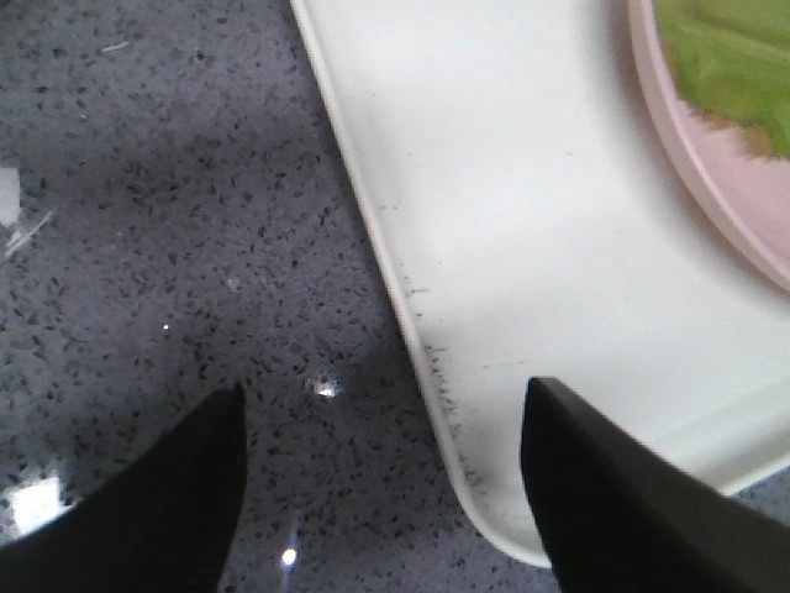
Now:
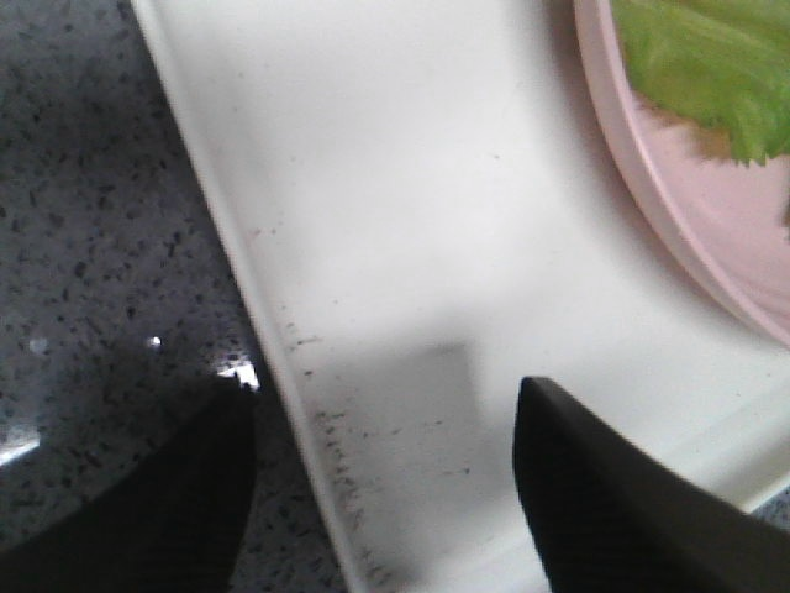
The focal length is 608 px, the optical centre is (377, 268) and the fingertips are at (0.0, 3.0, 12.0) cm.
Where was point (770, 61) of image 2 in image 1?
out of view
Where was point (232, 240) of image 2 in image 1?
[370, 215]
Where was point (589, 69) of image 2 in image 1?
[645, 87]
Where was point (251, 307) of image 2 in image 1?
[382, 264]
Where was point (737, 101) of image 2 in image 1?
[779, 107]
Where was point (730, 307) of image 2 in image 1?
[781, 283]
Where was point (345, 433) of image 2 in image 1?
[446, 363]
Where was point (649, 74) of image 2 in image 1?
[700, 87]
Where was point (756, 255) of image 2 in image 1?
out of view
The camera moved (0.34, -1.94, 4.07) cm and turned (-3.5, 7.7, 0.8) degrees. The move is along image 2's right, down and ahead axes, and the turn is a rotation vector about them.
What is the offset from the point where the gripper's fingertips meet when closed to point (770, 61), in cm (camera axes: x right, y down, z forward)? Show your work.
In image 1: out of view, so can't triangulate
Estimated depth ≈ 15.6 cm
Right of the camera = (x − centre x) × depth ÷ focal length = (770 − 377) × 15.6 ÷ 608 = 10.1 cm
Down from the camera = (y − centre y) × depth ÷ focal length = (61 − 268) × 15.6 ÷ 608 = -5.3 cm
From the fingertips = (right, down, depth) − fingertips = (10.1, -5.3, 15.6) − (0.0, 3.0, 12.0) = (10.1, -8.3, 3.6) cm
Is that point where the fingertips would close? no
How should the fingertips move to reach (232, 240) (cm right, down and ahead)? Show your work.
In image 1: (370, 215)
Lens distortion: small
With the camera's turn undone = (370, 215) rotated by (3.5, -7.7, -0.8) degrees = (286, 177)
Shift in y = 177 − 240 = -63 px
Pixels from centre = 177 − 268 = -91 px
Depth = (focal length × move down − pixels from centre × move ahead) ÷ shift = (608 × (-1.94) − (-91) × 4.07) ÷ (-63) = (-1179.52 − (-370.37)) ÷ (-63) = -809.15 ÷ (-63) = 12.8 cm
Right of the camera = (x − centre x) × depth ÷ focal length = (232 − 377) × 12.8 ÷ 608 = -3.1 cm
Down from the camera = (y − centre y) × depth ÷ focal length = (240 − 268) × 12.8 ÷ 608 = -0.6 cm
From the fingertips = (right, down, depth) − fingertips = (-3.1, -0.6, 12.8) − (0.0, 3.0, 12.0) = (-3.1, -3.6, 0.8) cm
Is that point where the fingertips would close? no
